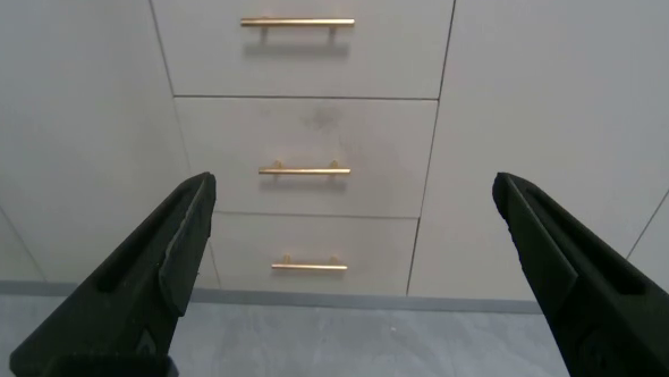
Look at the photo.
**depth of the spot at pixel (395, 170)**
595 mm.

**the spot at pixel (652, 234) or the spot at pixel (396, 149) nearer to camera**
The spot at pixel (396, 149).

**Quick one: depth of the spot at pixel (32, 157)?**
624 mm.

